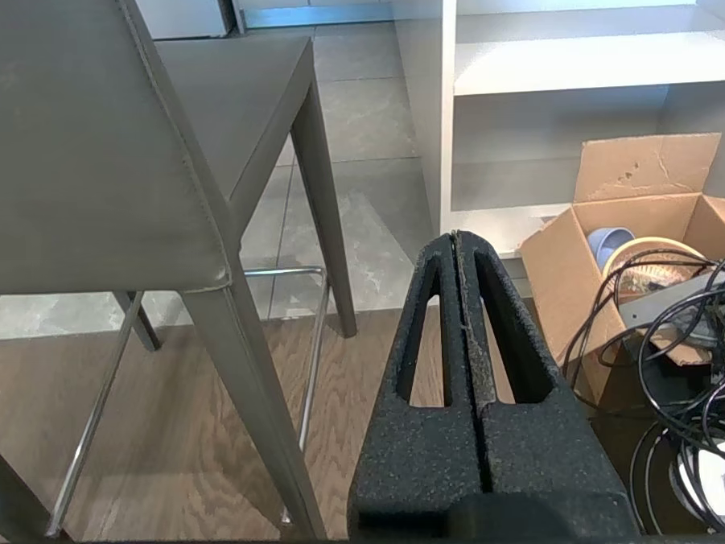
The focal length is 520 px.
distance from camera to pixel (704,236)? Answer in a sentence.
I'd estimate 0.86 meters.
Give the depth of pixel (120,427) relative to the camera. Tell me briefly.
Looks like 0.91 meters.
How far apart, point to point, are pixel (190,19) and pixel (376,20)? Tell me briefly.
Straight line: 0.80 meters.
Tell me how far into the scene pixel (420,171) sits, measured from the camera. Tell me briefly.
Roughly 1.40 meters from the viewpoint.
How far away does pixel (250,17) sit from the point where this was shot? Answer in a sentence.
The camera is 2.33 meters from pixel (250,17).
